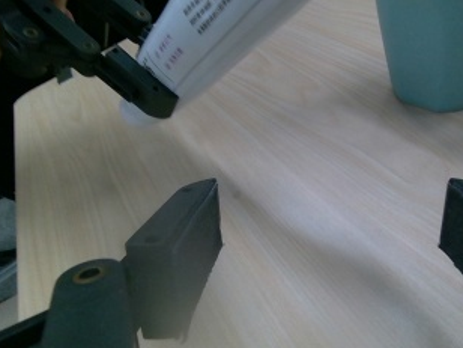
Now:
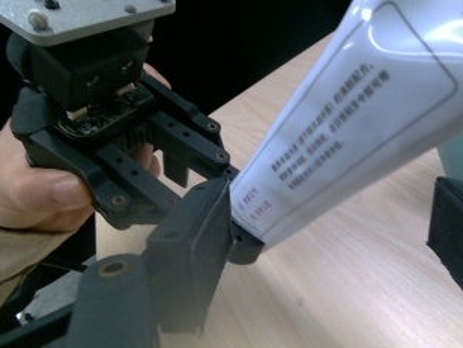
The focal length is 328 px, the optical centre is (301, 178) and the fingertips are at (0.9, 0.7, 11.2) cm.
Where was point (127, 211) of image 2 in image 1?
[40, 47]
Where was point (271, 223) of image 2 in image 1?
[184, 74]
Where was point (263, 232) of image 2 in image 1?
[177, 84]
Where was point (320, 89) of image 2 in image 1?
out of view
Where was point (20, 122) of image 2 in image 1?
out of view
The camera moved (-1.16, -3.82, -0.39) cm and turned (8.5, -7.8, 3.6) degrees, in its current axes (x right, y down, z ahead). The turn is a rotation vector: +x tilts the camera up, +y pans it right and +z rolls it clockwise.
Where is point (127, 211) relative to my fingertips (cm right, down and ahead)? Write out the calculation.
Match in image 1: (40, 47)
Lens distortion: small
With the camera's turn undone = (40, 47) rotated by (-8.5, 7.8, -3.6) degrees = (110, 122)
Disparity in y = 122 - 211 = -89 px
Pixels from centre = 122 - 178 = -56 px
Depth = (focal length * move down - pixels from centre * move ahead) / disparity = (328 * (-3.82) - (-56) * (-0.39)) / (-89) = (-1252.96 - 21.84) / (-89) = -1274.8 / (-89) = 14.3 cm
Right of the camera = (x - centre x) * depth / focal length = (127 - 301) * 14.3 / 328 = -7.6 cm
Down from the camera = (y - centre y) * depth / focal length = (211 - 178) * 14.3 / 328 = 1.4 cm
Offset = (right, down, depth) - fingertips = (-7.6, 1.4, 14.3) - (0.9, 0.7, 11.2) = (-8.5, 0.7, 3.1) cm
Between the fingers? no
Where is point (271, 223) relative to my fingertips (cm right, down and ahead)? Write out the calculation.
Match in image 1: (184, 74)
Lens distortion: small
With the camera's turn undone = (184, 74) rotated by (-8.5, 7.8, -3.6) degrees = (231, 134)
Disparity in y = 134 - 223 = -89 px
Pixels from centre = 134 - 178 = -44 px
Depth = (focal length * move down - pixels from centre * move ahead) / disparity = (328 * (-3.82) - (-44) * (-0.39)) / (-89) = (-1252.96 - 17.16) / (-89) = -1270.12 / (-89) = 14.3 cm
Right of the camera = (x - centre x) * depth / focal length = (271 - 301) * 14.3 / 328 = -1.3 cm
Down from the camera = (y - centre y) * depth / focal length = (223 - 178) * 14.3 / 328 = 2.0 cm
Offset = (right, down, depth) - fingertips = (-1.3, 2.0, 14.3) - (0.9, 0.7, 11.2) = (-2.2, 1.3, 3.1) cm
Between the fingers? no
